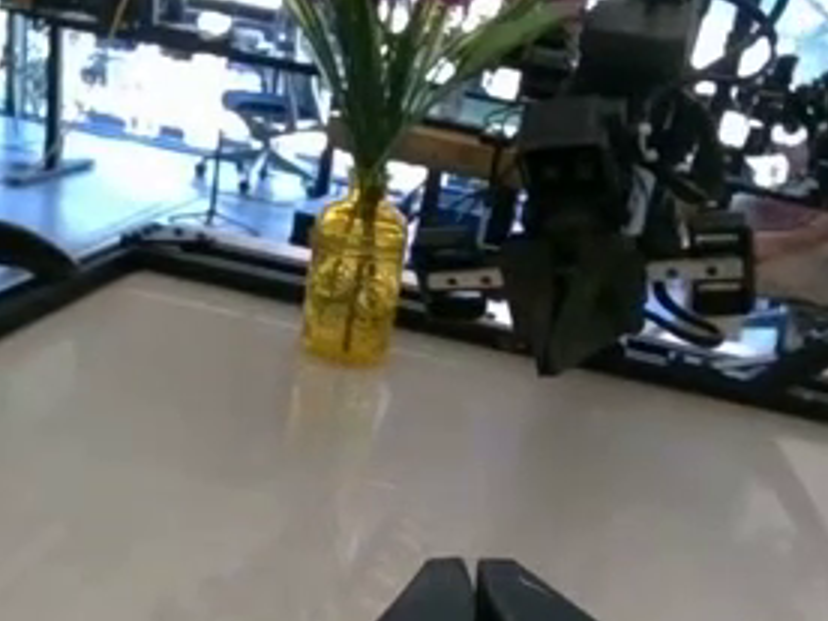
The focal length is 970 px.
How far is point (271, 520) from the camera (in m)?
0.46
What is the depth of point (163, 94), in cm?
435.4
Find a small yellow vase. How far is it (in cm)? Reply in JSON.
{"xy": [355, 274], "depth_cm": 64.5}
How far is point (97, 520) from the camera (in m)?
0.43
